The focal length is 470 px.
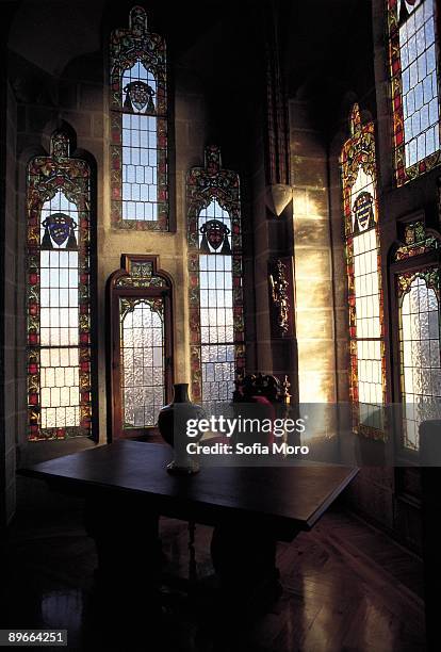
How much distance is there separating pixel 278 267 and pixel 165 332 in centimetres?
164

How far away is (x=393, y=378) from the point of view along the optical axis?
4.61 meters

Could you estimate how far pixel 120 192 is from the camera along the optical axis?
19.8 ft

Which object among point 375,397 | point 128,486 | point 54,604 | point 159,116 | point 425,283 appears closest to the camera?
point 128,486

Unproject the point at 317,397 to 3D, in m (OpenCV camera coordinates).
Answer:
(1.15, 0.85, 5.57)

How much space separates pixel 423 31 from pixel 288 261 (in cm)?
252

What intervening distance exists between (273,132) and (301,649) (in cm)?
460

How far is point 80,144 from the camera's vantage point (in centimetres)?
578

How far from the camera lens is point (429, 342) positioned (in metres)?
4.23

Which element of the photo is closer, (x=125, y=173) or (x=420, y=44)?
(x=420, y=44)

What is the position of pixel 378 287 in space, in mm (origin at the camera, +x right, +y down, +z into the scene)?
(1697, -417, 5070)

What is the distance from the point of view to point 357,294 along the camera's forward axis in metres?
5.48

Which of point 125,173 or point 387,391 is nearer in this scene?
point 387,391

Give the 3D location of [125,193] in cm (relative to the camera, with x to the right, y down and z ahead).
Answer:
(-122, -170, 606)

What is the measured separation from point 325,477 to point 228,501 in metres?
0.78

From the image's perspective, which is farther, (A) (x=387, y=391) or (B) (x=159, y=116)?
(B) (x=159, y=116)

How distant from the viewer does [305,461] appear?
11.5ft

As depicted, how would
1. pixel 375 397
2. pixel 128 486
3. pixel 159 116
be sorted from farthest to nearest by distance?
pixel 159 116
pixel 375 397
pixel 128 486

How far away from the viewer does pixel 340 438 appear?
562 cm

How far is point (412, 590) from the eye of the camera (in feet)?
11.5

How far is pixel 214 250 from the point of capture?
6297mm

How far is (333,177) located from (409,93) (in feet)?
4.63

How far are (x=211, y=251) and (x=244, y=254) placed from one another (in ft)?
1.48
